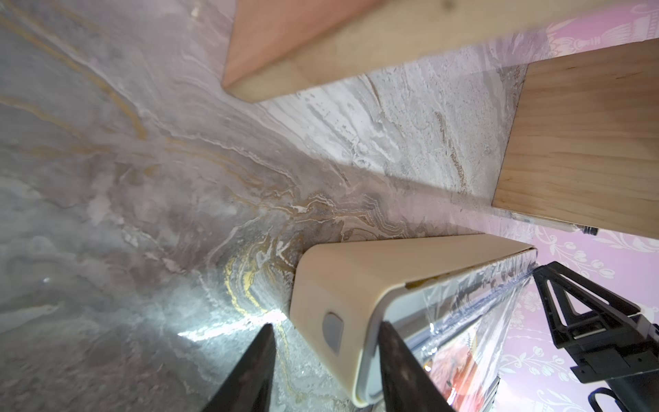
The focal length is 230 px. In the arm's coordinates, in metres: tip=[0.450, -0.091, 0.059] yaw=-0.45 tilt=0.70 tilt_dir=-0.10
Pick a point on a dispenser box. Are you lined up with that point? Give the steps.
Dispenser box: at (356, 285)
Going straight down, the gripper lands at: (275, 281)
Error right in the picture ≈ 0.016 m
Error up in the picture ≈ 0.015 m
Picture right, in the arm's axes = (cos(yaw), sin(yaw)) = (cos(-0.45), sin(-0.45)) = (0.900, -0.435)
Picture up, in the arm's axes = (-sin(yaw), cos(yaw)) = (0.435, 0.900)
Move = error right · picture right + error up · picture up = 0.016 · (0.900, -0.435) + 0.015 · (0.435, 0.900) = (0.021, 0.007) m
New position = tip + move = (0.450, -0.091) + (0.021, 0.007) = (0.471, -0.084) m
Distance to move = √(0.021² + 0.007²) = 0.022 m
Lined up (within 0.02 m)? 0.022 ≥ 0.02, so no
